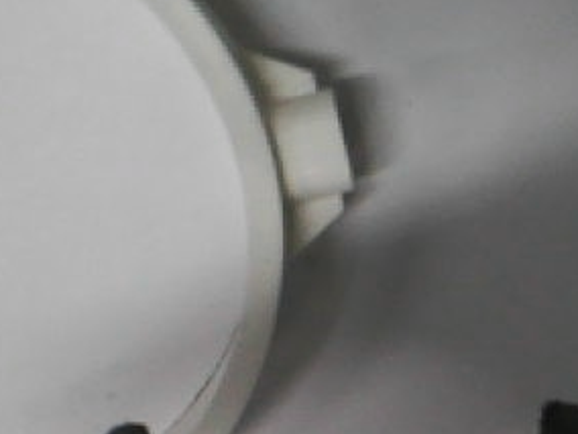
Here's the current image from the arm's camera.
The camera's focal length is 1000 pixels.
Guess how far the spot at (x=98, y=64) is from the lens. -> 183 millimetres.
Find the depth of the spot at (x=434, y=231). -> 187 millimetres.
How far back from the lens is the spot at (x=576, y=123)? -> 183 millimetres.
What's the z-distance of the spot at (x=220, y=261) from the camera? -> 188 millimetres.
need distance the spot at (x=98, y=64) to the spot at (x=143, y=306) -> 45 millimetres.
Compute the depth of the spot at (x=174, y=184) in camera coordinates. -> 186 millimetres.
